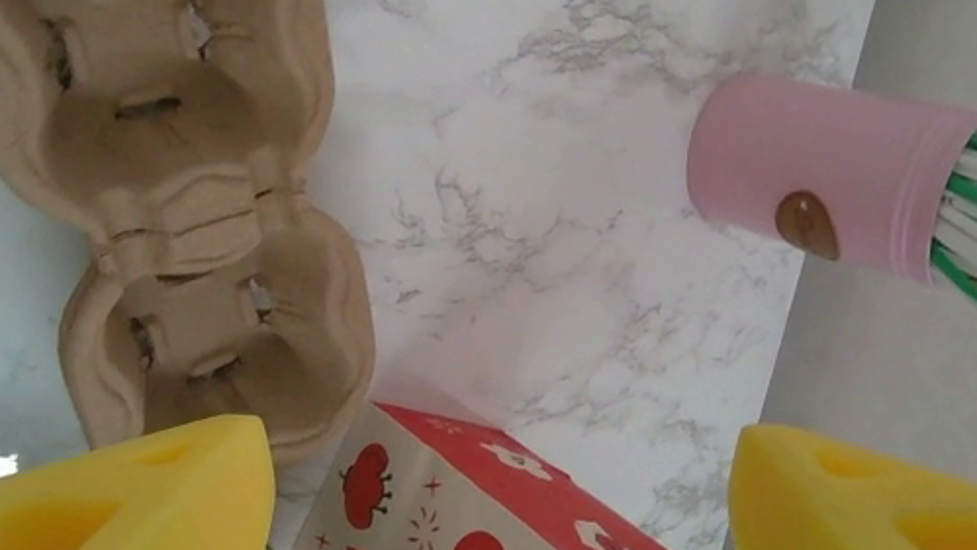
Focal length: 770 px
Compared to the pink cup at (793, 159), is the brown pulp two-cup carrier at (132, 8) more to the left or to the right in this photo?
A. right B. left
B
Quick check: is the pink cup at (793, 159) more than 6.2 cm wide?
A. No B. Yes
B
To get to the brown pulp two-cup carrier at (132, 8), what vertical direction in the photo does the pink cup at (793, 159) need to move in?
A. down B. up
B
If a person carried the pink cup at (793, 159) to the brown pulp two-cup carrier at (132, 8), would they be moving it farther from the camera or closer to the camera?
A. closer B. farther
A
